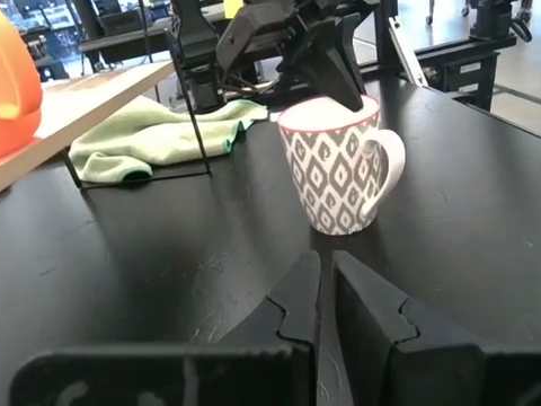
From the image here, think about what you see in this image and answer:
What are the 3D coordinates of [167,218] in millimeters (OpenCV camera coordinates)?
(-118, 18, 427)

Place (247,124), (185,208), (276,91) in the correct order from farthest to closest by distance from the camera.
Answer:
(276,91) → (247,124) → (185,208)

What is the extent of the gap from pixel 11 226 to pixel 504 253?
56.8 cm

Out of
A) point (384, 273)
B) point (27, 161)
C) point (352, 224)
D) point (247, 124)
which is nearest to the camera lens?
point (27, 161)

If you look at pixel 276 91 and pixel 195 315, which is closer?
pixel 195 315

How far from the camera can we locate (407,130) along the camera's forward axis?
19.04 inches

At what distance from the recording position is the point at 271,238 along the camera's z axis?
0.349 m

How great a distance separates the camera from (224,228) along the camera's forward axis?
0.382m

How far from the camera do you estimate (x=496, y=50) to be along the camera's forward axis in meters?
0.742

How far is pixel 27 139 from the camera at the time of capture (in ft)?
0.772

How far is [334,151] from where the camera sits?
0.272m

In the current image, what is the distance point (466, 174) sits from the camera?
365mm

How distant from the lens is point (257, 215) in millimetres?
389

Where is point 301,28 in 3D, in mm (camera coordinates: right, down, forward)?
(25, -141, 296)

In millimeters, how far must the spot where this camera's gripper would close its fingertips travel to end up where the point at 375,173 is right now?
200

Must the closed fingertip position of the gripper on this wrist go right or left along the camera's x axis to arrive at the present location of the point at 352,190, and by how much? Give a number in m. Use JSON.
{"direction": "right", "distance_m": 0.049}

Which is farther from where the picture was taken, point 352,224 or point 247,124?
point 247,124

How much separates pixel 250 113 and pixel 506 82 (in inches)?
127.97

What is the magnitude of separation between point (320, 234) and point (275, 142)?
24.1 centimetres

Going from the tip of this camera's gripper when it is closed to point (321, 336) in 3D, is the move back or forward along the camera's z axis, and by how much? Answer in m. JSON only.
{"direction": "forward", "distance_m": 0.128}

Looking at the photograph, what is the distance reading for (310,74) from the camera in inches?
12.78

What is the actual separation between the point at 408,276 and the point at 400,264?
0.015 metres

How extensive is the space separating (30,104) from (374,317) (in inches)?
8.39

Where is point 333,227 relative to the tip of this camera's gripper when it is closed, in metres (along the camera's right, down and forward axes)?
(0.039, 0.001, 0.215)

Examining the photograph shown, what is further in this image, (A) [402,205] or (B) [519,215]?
(A) [402,205]

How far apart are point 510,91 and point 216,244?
3336mm

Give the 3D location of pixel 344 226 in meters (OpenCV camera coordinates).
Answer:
(0.065, 0.020, 0.318)
